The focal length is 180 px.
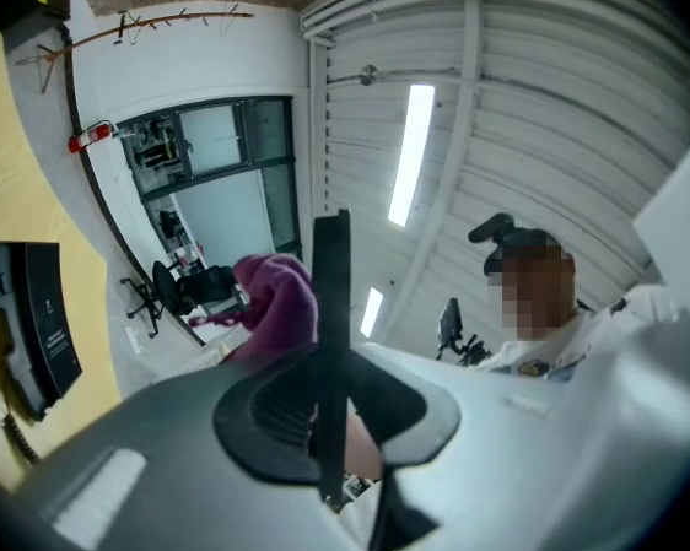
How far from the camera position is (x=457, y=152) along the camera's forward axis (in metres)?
1.11

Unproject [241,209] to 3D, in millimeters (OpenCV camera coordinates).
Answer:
(-1505, -950, 2330)

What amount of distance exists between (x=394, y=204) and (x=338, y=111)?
4.952ft

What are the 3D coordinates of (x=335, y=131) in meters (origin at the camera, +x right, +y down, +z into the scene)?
(-0.089, -1.859, 1.987)

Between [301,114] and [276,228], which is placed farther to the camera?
[276,228]

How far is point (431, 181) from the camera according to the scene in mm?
1539

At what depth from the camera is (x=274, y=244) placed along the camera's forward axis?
3.17 meters

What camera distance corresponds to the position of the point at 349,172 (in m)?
2.19

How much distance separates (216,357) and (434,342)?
262.0 centimetres

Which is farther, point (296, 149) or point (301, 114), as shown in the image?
point (296, 149)

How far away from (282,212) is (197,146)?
1.66 meters

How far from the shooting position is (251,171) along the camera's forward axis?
210.5 cm

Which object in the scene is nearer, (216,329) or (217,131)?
(217,131)

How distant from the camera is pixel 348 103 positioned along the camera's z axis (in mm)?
1642

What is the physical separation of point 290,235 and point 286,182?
3.329 feet

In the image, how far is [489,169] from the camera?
3.742ft

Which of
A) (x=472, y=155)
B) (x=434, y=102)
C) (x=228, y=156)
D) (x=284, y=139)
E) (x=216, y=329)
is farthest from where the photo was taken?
(x=216, y=329)

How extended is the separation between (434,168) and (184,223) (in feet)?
9.70

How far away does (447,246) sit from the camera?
5.703 feet

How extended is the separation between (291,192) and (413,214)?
6.586ft

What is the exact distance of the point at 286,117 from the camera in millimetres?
1963

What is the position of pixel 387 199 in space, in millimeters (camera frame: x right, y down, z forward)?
(502, -872, 2013)

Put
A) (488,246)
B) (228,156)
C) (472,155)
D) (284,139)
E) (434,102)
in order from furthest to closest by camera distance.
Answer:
(284,139) > (228,156) > (488,246) > (472,155) > (434,102)
